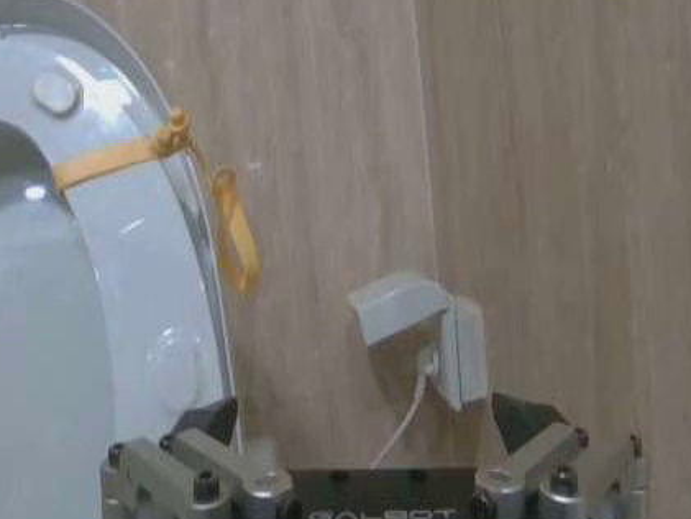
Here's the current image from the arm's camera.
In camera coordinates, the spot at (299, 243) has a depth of 69 cm.
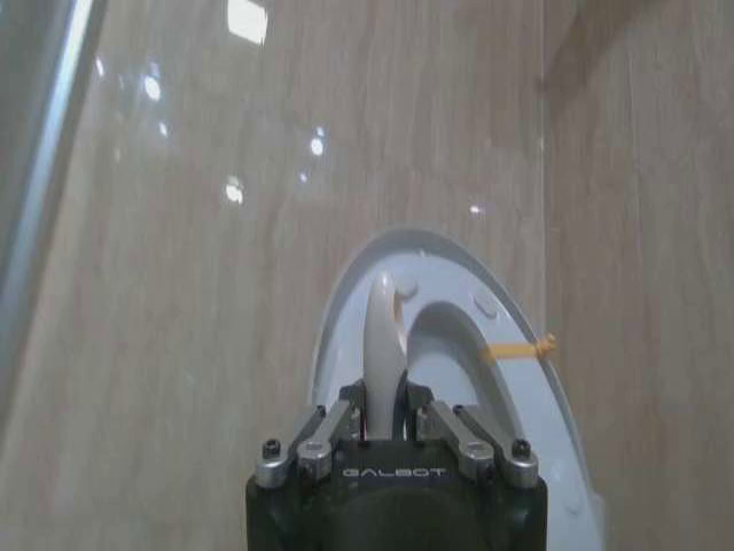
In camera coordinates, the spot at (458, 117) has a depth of 96 cm.
